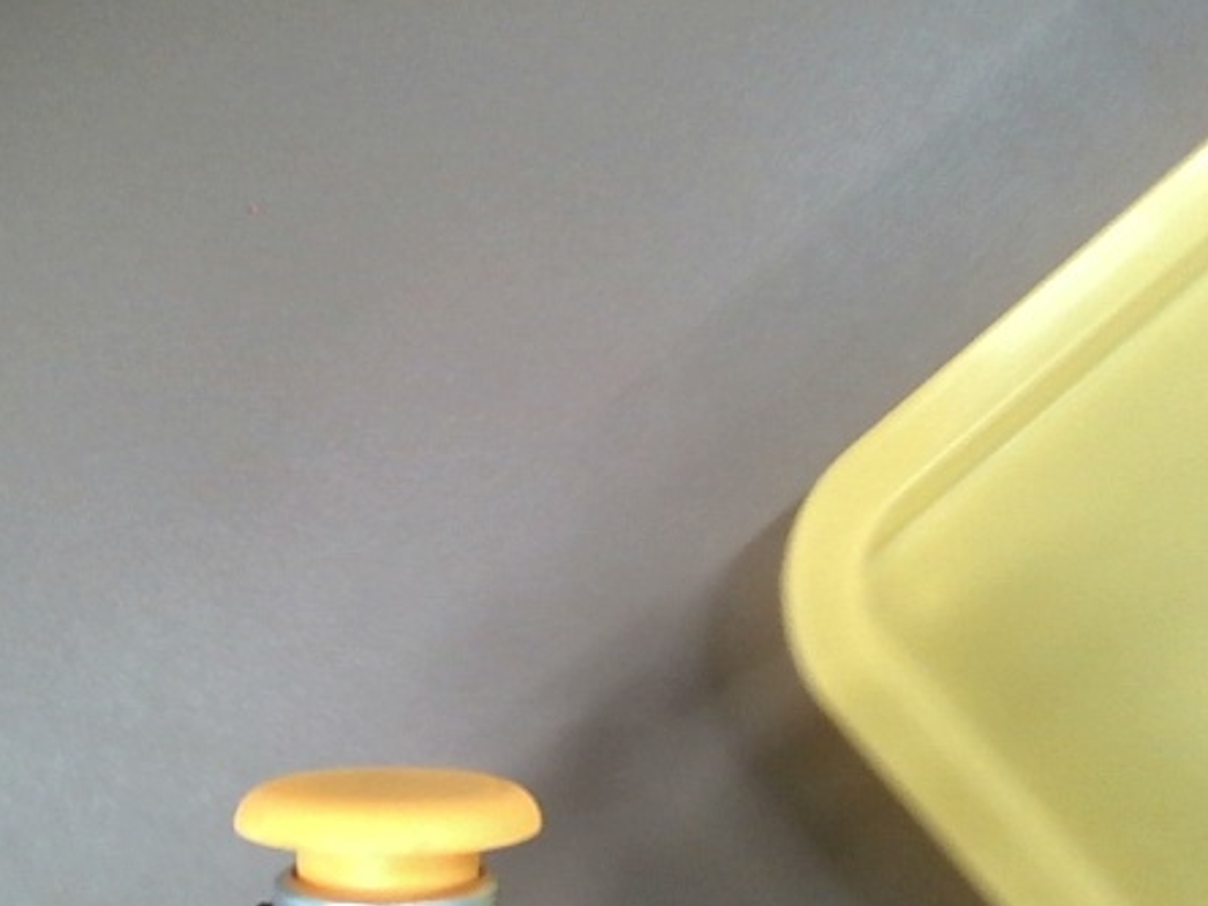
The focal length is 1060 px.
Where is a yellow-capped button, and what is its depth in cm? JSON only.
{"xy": [374, 831], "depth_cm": 12.4}
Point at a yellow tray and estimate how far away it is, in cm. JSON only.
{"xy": [1062, 578], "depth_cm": 23.3}
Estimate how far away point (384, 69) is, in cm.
24.8
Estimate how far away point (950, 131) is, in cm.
23.8
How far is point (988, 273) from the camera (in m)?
0.237
